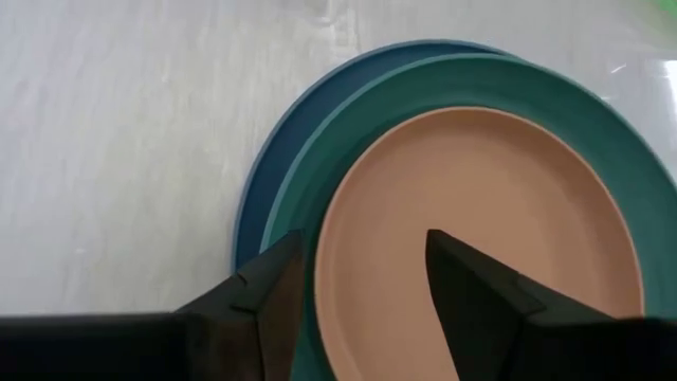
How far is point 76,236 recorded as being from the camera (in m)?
0.168

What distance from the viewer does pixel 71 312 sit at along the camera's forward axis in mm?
162

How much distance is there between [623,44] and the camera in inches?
10.85

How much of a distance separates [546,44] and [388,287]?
0.222 metres

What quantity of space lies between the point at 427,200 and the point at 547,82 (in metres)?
0.101

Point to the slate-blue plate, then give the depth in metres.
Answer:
(269, 168), 0.177 metres

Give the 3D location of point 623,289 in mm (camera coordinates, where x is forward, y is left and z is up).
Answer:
(198, -164, -57)

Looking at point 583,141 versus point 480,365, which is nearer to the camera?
point 480,365

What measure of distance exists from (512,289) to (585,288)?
0.593ft

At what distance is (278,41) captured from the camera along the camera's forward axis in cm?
21.0

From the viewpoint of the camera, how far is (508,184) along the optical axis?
0.689ft

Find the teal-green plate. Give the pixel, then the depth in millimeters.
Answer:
[316, 181], 167 millimeters

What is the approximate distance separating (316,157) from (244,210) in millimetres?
46

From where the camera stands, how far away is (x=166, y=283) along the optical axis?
173 mm

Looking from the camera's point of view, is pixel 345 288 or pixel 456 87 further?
pixel 456 87

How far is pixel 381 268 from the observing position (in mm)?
181

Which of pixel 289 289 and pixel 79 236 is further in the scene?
pixel 79 236

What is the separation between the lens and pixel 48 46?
0.594 feet

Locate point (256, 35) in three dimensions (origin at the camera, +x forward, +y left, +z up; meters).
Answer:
(0.208, 0.052, 0.095)
